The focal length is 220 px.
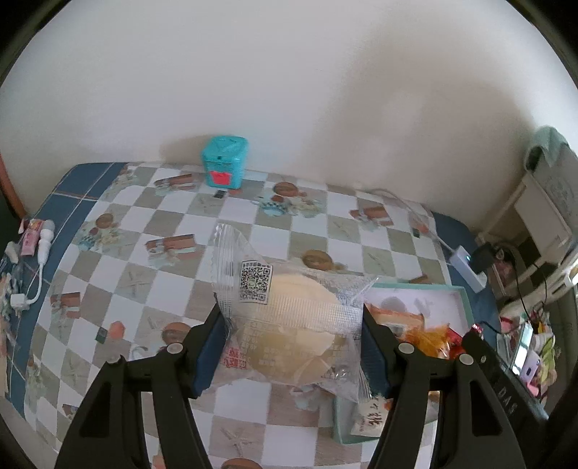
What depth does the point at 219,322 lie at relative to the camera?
0.093 metres

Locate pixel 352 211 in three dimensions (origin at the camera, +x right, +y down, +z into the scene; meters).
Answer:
(0.133, -0.076, 0.445)

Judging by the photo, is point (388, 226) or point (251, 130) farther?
point (388, 226)

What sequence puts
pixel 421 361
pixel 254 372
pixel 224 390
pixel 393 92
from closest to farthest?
1. pixel 421 361
2. pixel 254 372
3. pixel 224 390
4. pixel 393 92

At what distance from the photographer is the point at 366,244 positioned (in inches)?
15.76

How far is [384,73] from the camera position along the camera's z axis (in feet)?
0.898

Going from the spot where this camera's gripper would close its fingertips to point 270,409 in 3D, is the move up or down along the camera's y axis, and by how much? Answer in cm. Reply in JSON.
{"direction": "down", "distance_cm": 16.6}

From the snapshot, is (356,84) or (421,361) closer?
(421,361)

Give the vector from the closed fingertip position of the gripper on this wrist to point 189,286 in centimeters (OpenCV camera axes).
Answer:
(-14.6, 2.2, 17.2)

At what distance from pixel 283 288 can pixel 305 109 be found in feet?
1.254

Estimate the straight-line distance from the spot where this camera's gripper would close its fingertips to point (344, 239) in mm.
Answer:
293

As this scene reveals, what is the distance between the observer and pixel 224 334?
0.097 m

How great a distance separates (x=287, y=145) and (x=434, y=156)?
1.088ft

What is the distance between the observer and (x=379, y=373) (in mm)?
67

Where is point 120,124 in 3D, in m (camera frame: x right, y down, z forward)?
(-0.414, -0.307, 0.367)

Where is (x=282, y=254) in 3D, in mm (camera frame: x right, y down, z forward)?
(-9, 11, 360)

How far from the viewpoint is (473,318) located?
29.8 centimetres

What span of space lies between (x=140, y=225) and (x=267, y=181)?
276mm

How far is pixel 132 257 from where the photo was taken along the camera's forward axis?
31.0 cm

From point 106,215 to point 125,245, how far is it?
4.49 inches

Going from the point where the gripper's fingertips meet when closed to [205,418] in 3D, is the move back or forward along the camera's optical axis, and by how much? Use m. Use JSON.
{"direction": "forward", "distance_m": 0.070}

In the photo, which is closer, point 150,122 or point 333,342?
point 333,342

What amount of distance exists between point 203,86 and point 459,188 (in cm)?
64.6

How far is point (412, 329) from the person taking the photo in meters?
0.269

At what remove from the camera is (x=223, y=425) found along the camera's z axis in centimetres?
19.8

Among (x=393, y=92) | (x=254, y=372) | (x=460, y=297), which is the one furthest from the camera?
(x=460, y=297)

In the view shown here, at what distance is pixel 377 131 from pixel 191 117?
0.383m
